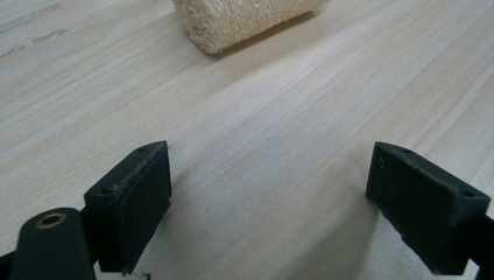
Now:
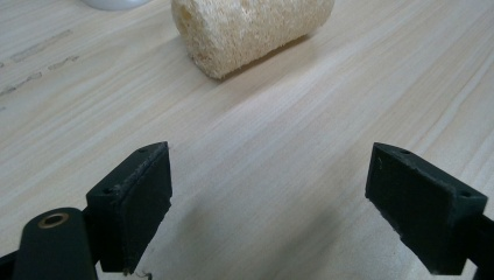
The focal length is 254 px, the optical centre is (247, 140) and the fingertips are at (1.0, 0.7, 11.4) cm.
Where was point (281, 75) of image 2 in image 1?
[283, 53]
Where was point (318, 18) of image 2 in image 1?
out of view
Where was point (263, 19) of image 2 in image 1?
out of view
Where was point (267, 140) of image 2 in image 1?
[266, 120]
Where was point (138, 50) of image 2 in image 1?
[130, 25]
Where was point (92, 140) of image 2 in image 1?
[74, 116]
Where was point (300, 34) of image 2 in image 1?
[305, 9]
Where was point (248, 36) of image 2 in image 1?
[248, 4]
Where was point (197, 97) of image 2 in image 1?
[191, 73]
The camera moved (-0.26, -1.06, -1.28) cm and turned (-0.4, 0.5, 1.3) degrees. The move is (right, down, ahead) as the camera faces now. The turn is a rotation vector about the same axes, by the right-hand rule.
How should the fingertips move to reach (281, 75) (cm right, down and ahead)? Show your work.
Same point in image 1: (283, 53)
Lens distortion: small
With the camera's turn undone = (283, 53) rotated by (0.4, -0.5, -1.3) degrees = (279, 50)
Parallax in y = 50 - 75 = -25 px
Pixels from centre = 50 - 140 = -90 px
Depth = (focal length × move down - pixels from centre × move ahead) / parallax = (254 × (-1.06) - (-90) × (-1.28)) / (-25) = (-269.24 - 115.2) / (-25) = -384.44 / (-25) = 15.4 cm
Right of the camera = (x - centre x) × depth / focal length = (281 - 247) × 15.4 / 254 = 2.1 cm
Down from the camera = (y - centre y) × depth / focal length = (75 - 140) × 15.4 / 254 = -3.9 cm
From the fingertips = (right, down, depth) - fingertips = (2.1, -3.9, 15.4) - (1.0, 0.7, 11.4) = (1.1, -4.6, 4.0) cm
Would closing now pinch that exact spot? no
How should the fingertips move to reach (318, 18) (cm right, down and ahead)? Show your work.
Same point in image 1: out of view, so can't triangulate
Depth ≈ 14.4 cm
Right of the camera = (x - centre x) × depth / focal length = (318 - 247) × 14.4 / 254 = 4.0 cm
Down from the camera = (y - centre y) × depth / focal length = (18 - 140) × 14.4 / 254 = -6.9 cm
From the fingertips = (right, down, depth) - fingertips = (4.0, -6.9, 14.4) - (1.0, 0.7, 11.4) = (3.0, -7.6, 3.0) cm
Would closing now pinch that exact spot? no
